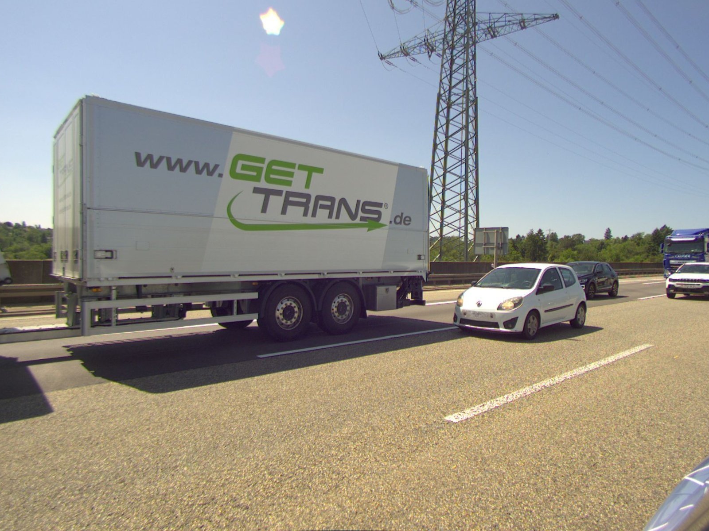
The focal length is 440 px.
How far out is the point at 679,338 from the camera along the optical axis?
873cm

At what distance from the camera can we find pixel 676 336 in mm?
8953

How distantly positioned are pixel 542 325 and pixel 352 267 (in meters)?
3.96

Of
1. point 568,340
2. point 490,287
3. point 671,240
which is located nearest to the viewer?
point 568,340

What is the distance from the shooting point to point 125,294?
6.62 m

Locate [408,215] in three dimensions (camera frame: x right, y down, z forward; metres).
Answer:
(1.25, -1.12, 10.23)

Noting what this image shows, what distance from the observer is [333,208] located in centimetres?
869

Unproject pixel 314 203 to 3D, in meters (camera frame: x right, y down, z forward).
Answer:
(-0.76, -1.15, 8.38)

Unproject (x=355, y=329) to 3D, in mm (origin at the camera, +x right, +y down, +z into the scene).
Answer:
(10, 1332, 9516)

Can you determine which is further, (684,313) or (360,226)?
(684,313)

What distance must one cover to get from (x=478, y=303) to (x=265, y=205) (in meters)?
4.59

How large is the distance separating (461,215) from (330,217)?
63.2 metres

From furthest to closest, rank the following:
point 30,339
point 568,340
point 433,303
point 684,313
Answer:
1. point 433,303
2. point 684,313
3. point 568,340
4. point 30,339

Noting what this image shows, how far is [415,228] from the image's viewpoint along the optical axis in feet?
34.0

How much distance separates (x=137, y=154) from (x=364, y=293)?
5493mm

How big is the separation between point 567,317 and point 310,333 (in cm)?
559

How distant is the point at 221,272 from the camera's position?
280 inches

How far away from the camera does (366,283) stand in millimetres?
10019

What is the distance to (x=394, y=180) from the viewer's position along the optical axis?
32.3 ft

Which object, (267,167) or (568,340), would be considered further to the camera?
(568,340)

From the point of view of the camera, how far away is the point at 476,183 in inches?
2651

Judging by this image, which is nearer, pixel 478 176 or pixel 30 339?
pixel 30 339

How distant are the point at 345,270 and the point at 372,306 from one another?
138cm
